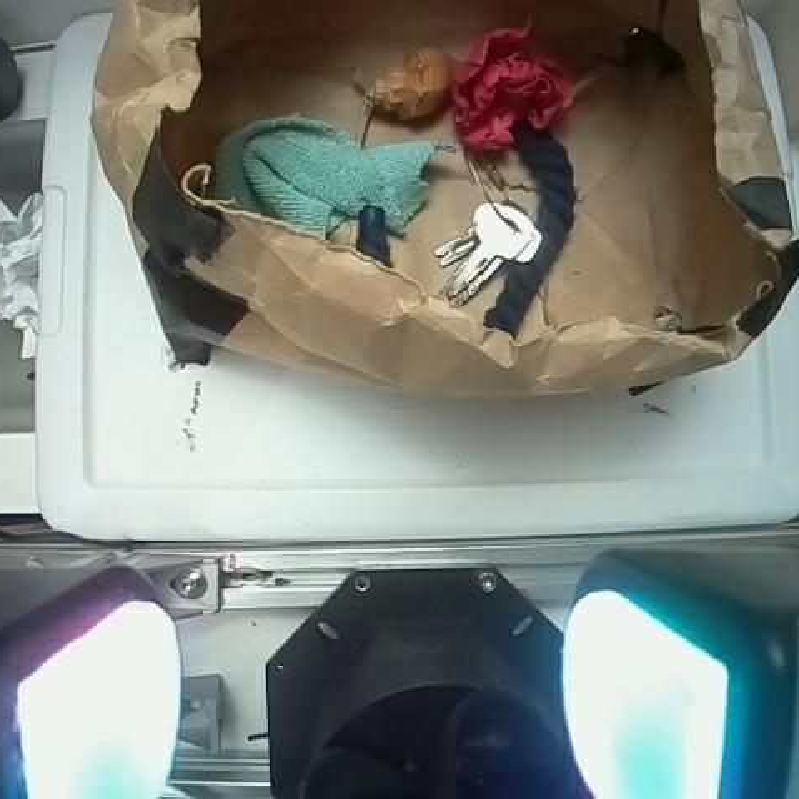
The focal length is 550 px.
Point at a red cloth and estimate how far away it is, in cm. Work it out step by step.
Position in the image: (503, 87)
Edge pixels: (455, 112), (554, 62)
Size in pixels = sqrt((554 - 455)^2 + (112 - 62)^2) = 111 px
Actual size: about 5.4 cm
Depth = focal length * actual size / size in pixels = 550 * 5.4 / 111 = 26.8 cm
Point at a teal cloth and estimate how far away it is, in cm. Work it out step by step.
Position in the image: (297, 170)
Edge pixels: (216, 158), (424, 196)
Size in pixels = sqrt((424 - 216)^2 + (196 - 158)^2) = 211 px
Actual size: about 10.6 cm
Depth = focal length * actual size / size in pixels = 550 * 10.6 / 211 = 27.6 cm
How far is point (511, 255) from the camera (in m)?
0.279
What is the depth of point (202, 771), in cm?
27.0
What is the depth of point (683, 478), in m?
0.280
